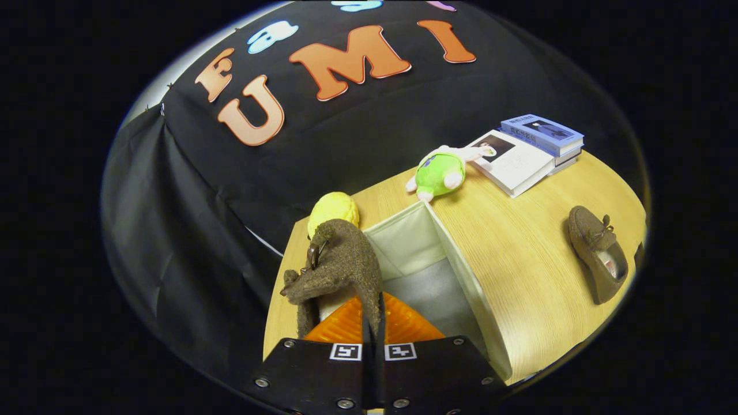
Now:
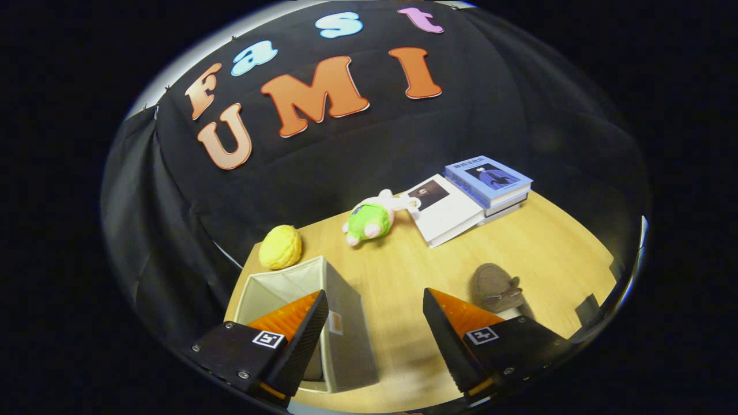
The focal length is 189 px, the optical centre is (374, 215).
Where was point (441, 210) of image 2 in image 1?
[513, 160]
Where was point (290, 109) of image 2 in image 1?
[326, 73]
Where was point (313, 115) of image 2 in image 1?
[354, 77]
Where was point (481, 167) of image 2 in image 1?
[535, 122]
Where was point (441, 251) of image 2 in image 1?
[524, 200]
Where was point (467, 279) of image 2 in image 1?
[558, 225]
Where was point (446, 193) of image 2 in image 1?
[511, 145]
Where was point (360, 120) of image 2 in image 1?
[403, 81]
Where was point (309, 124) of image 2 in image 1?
[349, 85]
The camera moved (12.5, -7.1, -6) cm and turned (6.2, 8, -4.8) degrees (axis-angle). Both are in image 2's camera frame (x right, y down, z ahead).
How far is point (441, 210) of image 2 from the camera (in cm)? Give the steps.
In image 1: (513, 160)
Lens distortion: too large to triangulate
Depth by eye ≈ 48.7 cm
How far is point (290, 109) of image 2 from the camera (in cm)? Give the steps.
In image 1: (326, 73)
Lens distortion: too large to triangulate
Depth by eye ≈ 54.8 cm
